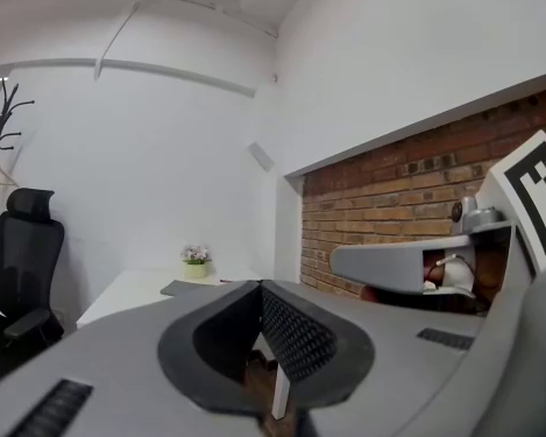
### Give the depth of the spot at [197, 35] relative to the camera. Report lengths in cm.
97.5 cm.

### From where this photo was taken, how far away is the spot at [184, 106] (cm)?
104.7 cm.

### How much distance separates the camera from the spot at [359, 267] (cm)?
11.4 cm.

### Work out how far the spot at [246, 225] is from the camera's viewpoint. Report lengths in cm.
126.6 cm.

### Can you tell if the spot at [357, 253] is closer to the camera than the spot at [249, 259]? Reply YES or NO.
YES.

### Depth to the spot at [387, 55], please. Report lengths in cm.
50.6 cm.

